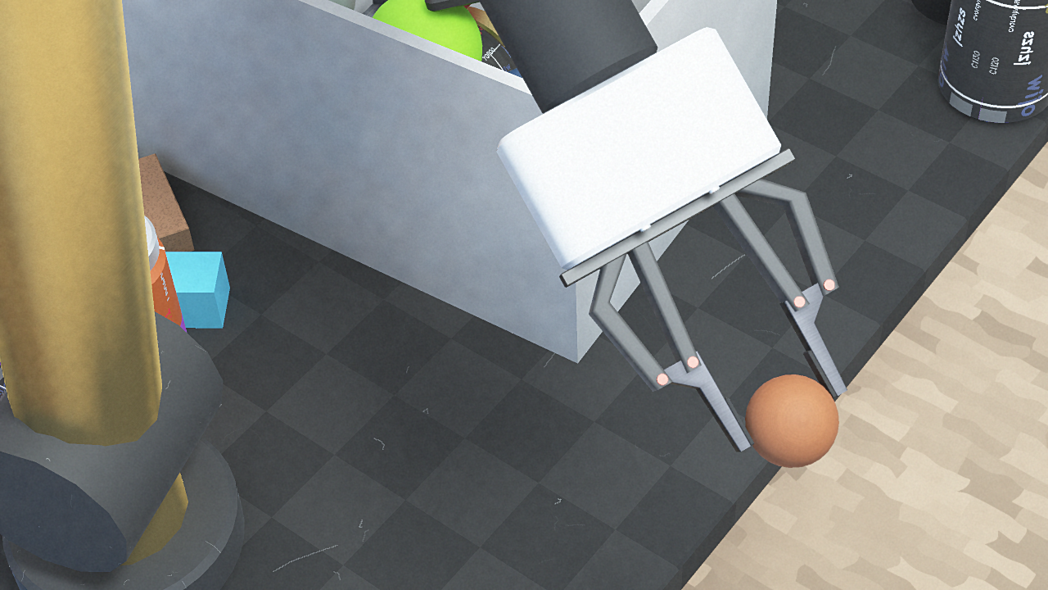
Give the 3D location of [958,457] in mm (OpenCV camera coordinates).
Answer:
(504, 189, 2172)

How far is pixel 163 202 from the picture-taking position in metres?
1.267

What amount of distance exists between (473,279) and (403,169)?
0.089 m

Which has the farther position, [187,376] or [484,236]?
[484,236]

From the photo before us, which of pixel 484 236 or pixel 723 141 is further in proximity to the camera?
pixel 484 236

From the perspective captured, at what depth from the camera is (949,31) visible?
1298 millimetres

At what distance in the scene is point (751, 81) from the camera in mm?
1270

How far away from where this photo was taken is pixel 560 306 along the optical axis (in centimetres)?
116.0

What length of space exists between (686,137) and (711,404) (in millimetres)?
113

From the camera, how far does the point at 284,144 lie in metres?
1.210

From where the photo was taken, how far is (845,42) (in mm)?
1383

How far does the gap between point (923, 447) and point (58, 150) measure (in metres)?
1.555

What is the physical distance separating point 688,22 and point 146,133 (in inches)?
15.88

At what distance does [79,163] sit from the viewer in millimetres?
811

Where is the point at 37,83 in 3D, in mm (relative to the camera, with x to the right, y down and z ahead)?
(-199, -86, 765)

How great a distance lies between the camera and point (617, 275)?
2.598 feet

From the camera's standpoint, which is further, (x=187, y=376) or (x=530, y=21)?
(x=187, y=376)
